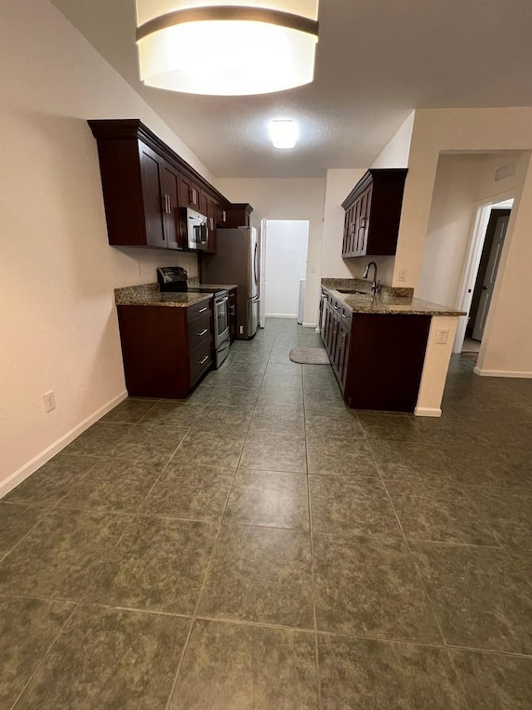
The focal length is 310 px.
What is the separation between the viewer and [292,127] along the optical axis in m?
3.47

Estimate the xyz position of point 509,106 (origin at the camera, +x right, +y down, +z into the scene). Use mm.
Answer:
(2339, -2389, 3055)

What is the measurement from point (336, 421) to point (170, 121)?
371 cm

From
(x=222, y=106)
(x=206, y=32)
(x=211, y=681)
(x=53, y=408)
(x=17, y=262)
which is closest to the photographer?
(x=211, y=681)

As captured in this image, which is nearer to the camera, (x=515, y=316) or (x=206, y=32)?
(x=206, y=32)

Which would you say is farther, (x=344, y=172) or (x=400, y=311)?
(x=344, y=172)

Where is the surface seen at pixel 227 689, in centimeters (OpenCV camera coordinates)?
(-12, 103, 95)

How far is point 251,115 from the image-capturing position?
3.32 metres

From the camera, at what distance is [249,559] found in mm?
1376

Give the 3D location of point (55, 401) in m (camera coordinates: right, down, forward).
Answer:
(-1.43, 0.32, 2.09)

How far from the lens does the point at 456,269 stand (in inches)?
179

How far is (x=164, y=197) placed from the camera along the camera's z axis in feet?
9.48

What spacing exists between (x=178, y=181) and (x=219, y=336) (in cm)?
174

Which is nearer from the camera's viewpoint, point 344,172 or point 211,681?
point 211,681

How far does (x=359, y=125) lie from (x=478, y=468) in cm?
365

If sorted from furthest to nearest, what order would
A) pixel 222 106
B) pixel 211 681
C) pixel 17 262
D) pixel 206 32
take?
1. pixel 222 106
2. pixel 17 262
3. pixel 206 32
4. pixel 211 681

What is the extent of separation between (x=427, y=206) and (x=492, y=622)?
347 centimetres

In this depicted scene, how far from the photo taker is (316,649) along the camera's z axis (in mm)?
1056

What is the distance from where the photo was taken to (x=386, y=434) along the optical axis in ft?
8.12

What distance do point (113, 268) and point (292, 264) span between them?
523 cm

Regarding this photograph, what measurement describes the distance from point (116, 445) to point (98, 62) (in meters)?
2.88

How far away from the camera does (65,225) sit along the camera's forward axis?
83.2 inches

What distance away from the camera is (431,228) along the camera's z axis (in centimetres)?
444
